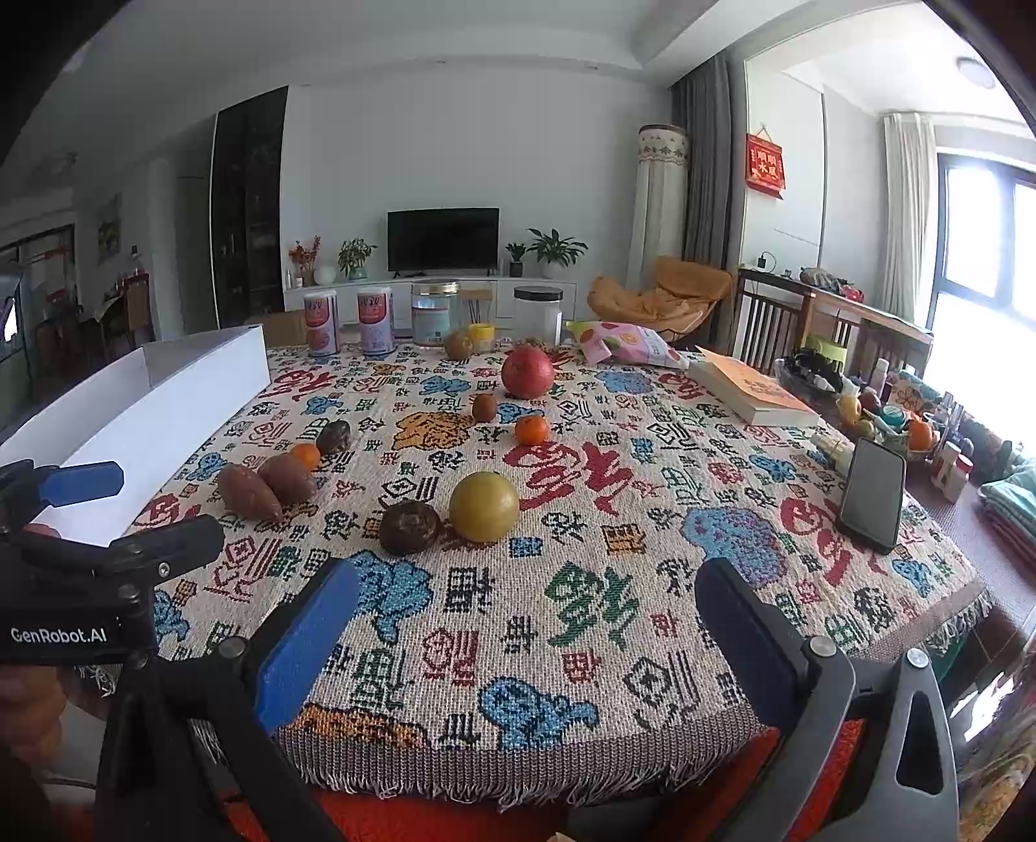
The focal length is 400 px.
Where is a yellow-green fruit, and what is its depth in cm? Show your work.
Location: (484, 506)
Edges: (483, 471), (483, 544)
Apparent size = 544 - 471 = 73 px
True size ≈ 5.1 cm
Depth = focal length * true size / apparent size = 400 * 5.1 / 73 = 27.9 cm
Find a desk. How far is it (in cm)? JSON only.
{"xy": [583, 726], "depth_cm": 16.4}
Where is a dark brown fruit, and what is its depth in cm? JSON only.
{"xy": [410, 528], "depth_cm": 26.3}
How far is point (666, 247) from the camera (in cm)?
252.7
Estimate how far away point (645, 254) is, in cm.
262.4
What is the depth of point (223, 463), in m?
0.35
